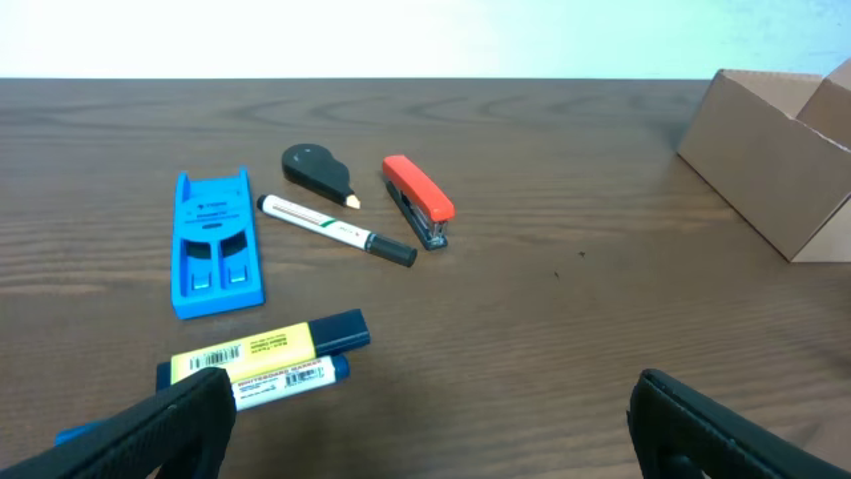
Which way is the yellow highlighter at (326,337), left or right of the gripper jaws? Left.
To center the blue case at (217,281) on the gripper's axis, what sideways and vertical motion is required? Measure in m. Left: 0.135 metres / down: 0.072 metres.
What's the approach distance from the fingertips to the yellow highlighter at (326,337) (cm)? 13.3 centimetres.
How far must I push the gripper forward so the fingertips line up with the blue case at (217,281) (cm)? 16.4 centimetres.
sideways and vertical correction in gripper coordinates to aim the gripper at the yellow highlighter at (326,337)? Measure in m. Left: 0.060 metres / down: 0.092 metres.
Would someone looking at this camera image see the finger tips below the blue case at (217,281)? Yes.
